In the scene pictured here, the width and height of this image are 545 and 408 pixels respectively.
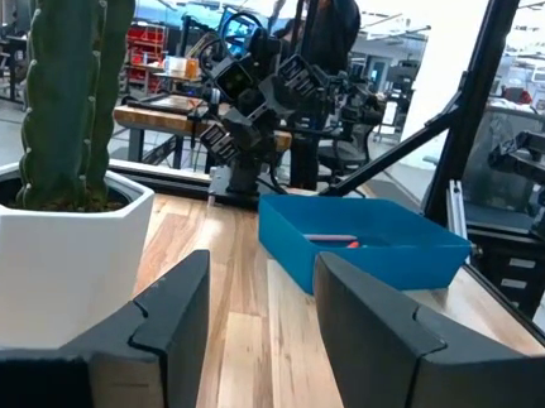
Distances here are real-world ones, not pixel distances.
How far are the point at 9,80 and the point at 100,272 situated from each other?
18.155 ft

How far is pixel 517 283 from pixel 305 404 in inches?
25.84

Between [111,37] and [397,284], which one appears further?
[397,284]

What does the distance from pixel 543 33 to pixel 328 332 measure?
4844mm

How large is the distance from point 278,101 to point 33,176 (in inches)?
17.15

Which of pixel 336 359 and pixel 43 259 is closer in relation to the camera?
pixel 336 359

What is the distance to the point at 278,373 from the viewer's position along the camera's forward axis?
365 mm

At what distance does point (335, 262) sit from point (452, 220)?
0.70 meters

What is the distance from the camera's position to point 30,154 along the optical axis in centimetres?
27.0

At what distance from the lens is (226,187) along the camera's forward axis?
772mm

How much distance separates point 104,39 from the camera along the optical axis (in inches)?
10.36

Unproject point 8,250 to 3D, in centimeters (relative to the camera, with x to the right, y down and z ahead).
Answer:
(-17.2, 3.1, 25.0)

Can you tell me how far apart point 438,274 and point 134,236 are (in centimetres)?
42.7

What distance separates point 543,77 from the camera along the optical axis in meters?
4.01

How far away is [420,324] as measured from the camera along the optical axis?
71 millimetres

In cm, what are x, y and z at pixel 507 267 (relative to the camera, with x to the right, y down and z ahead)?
(44.0, 11.9, 81.6)

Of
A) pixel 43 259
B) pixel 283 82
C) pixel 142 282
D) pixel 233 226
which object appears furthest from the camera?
pixel 233 226

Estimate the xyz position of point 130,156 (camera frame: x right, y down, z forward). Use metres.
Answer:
(-0.662, -0.224, 1.853)

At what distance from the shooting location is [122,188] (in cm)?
35.7

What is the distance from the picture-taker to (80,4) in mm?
244

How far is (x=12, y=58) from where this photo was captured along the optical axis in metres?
4.51

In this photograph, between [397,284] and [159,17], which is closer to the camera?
[397,284]

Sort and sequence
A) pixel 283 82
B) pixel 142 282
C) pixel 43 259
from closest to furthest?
pixel 43 259
pixel 142 282
pixel 283 82
